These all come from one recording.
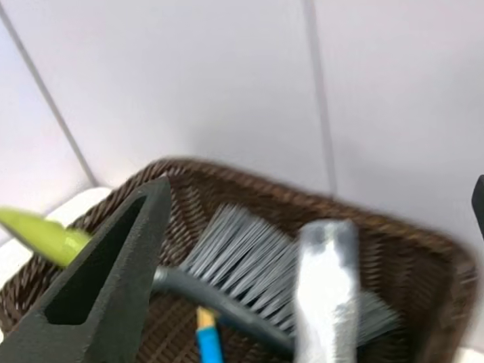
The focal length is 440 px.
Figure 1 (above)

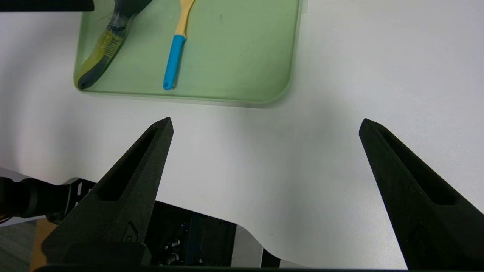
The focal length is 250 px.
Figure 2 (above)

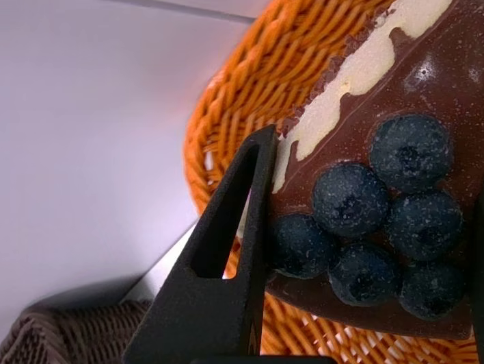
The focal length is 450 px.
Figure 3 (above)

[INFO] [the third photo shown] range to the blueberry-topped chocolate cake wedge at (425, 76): 84 mm
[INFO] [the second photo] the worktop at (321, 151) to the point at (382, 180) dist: 166 mm
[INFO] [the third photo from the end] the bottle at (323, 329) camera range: 258 mm
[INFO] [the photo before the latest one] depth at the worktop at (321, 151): 261 mm
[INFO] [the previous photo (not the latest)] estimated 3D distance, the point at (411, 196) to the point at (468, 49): 225 mm
